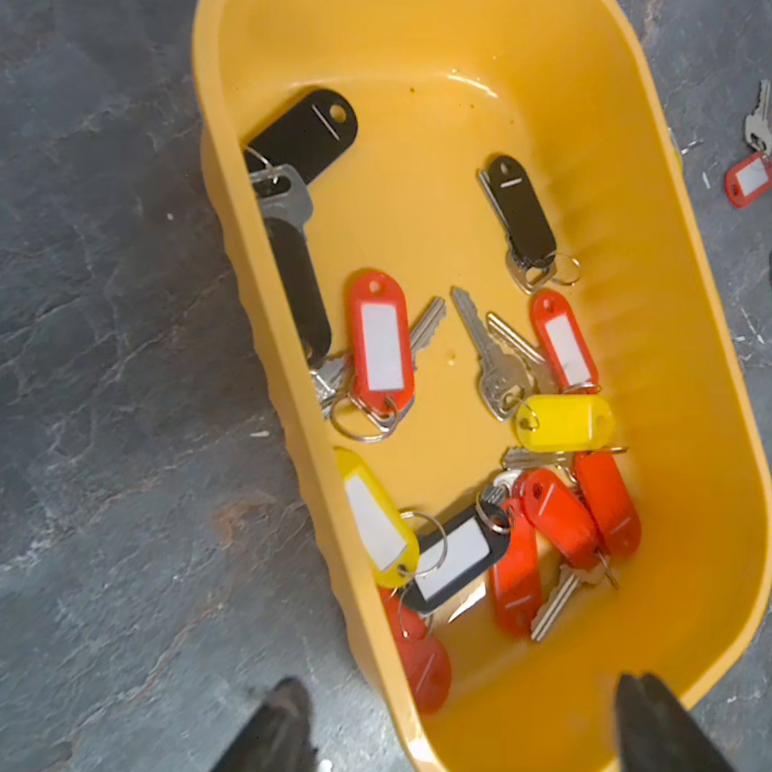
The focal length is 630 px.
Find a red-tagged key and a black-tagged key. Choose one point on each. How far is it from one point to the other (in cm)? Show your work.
Red-tagged key: at (374, 298), depth: about 22.6 cm
Black-tagged key: at (505, 177), depth: about 26.9 cm
Difference in the image plane: about 7.2 cm
Depth difference = 26.9 - 22.6 = 4.3 cm
Distance = sqrt(difference in the image plane^2 + depth difference^2) = sqrt(7.2^2 + 4.3^2) = 8.4 cm
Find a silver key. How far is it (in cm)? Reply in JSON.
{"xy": [499, 368], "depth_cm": 25.4}
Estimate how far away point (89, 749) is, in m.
0.171
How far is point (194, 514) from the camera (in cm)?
19.3
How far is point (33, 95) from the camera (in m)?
0.186
